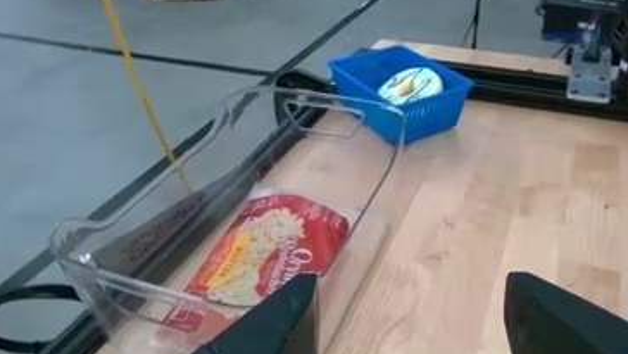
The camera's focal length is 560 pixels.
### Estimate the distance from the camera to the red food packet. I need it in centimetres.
45.4

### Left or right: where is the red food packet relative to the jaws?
left

